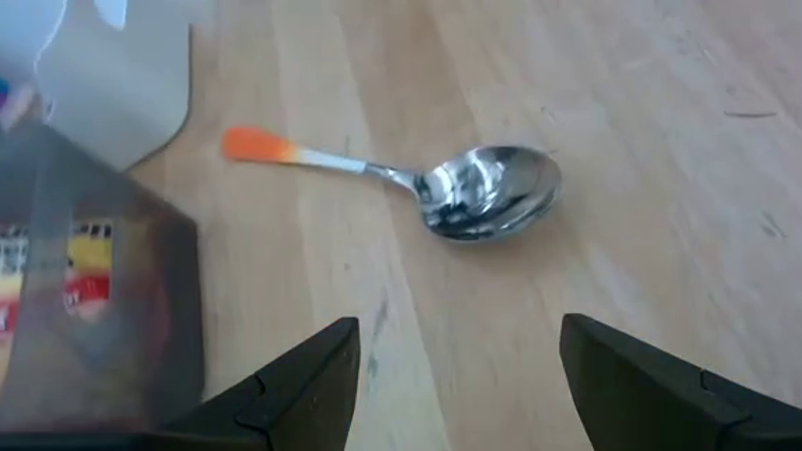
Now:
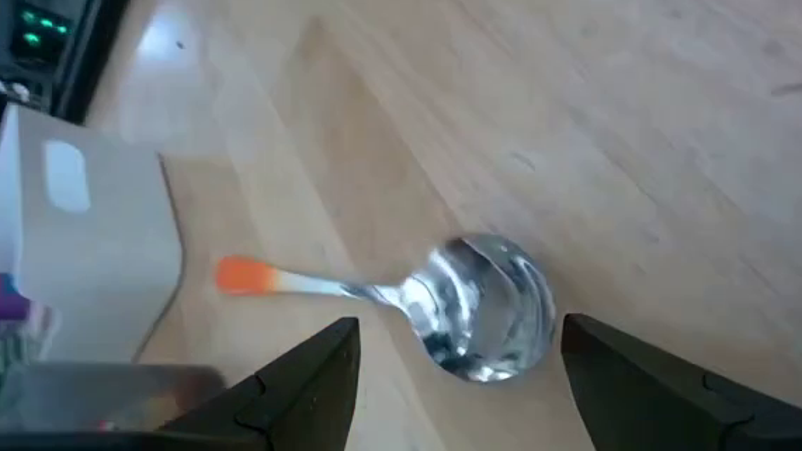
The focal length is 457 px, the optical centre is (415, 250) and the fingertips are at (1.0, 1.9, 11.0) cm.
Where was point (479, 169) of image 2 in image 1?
[511, 109]
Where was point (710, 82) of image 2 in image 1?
[690, 97]
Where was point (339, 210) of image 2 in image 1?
[374, 110]
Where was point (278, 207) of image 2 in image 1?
[313, 95]
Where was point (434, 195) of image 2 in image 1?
[467, 118]
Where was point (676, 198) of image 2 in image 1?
[649, 160]
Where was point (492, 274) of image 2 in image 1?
[519, 160]
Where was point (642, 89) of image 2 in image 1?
[646, 89]
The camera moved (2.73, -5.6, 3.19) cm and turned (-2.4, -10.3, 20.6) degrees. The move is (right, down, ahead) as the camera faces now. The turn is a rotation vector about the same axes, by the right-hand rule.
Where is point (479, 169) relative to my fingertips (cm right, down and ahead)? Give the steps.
In image 1: (511, 109)
Lens distortion: small
Corrected for the turn = (511, 109) rotated by (2.4, 10.3, -20.6) degrees = (537, 40)
Parallax in y = 40 − 169 = -129 px
Pixels from centre = 40 − 250 = -210 px
Depth = (focal length × move down − pixels from centre × move ahead) ÷ parallax = (457 × (-5.6) − (-210) × 3.19) ÷ (-129) = (-2559.2 − (-669.9)) ÷ (-129) = -1889.3 ÷ (-129) = 14.6 cm
Right of the camera = (x − centre x) × depth ÷ focal length = (479 − 415) × 14.6 ÷ 457 = 2.0 cm
Down from the camera = (y − centre y) × depth ÷ focal length = (169 − 250) × 14.6 ÷ 457 = -2.6 cm
From the fingertips = (right, down, depth) − fingertips = (2.0, -2.6, 14.6) − (1.0, 1.9, 11.0) = (1.0, -4.5, 3.6) cm
Between the fingers? no
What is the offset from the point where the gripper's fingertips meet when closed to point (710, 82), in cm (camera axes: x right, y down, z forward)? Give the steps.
In image 1: (690, 97)
Lens distortion: small
Corrected for the turn = (690, 97) rotated by (2.4, 10.3, -20.6) degrees = (732, -62)
Parallax in y = -62 − 82 = -144 px
Pixels from centre = -62 − 250 = -312 px
Depth = (focal length × move down − pixels from centre × move ahead) ÷ parallax = (457 × (-5.6) − (-312) × 3.19) ÷ (-144) = (-2559.2 − (-995.28)) ÷ (-144) = -1563.92 ÷ (-144) = 10.9 cm
Right of the camera = (x − centre x) × depth ÷ focal length = (710 − 415) × 10.9 ÷ 457 = 7.0 cm
Down from the camera = (y − centre y) × depth ÷ focal length = (82 − 250) × 10.9 ÷ 457 = -4.0 cm
From the fingertips = (right, down, depth) − fingertips = (7.0, -4.0, 10.9) − (1.0, 1.9, 11.0) = (6.0, -5.9, -0.1) cm
Between the fingers? no
